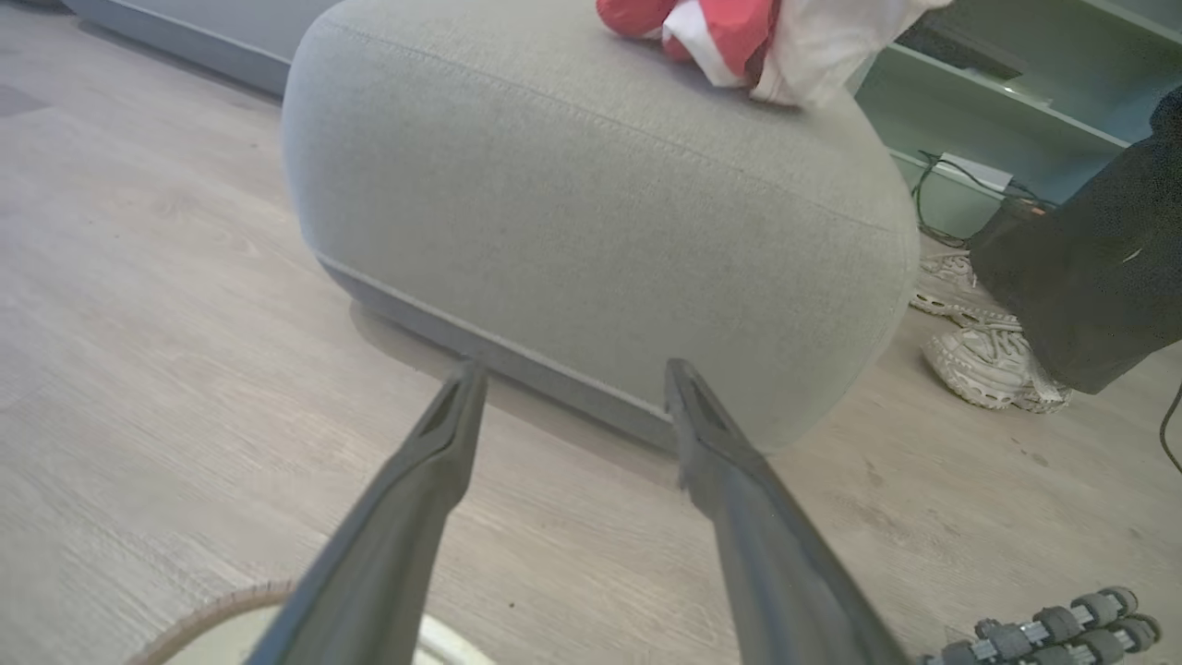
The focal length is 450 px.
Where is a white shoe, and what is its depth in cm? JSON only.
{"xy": [982, 361], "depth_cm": 76.4}
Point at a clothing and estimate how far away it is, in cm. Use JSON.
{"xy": [1077, 264], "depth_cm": 74.5}
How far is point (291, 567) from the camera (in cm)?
37.1
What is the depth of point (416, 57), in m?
0.359
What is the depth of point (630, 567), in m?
0.443
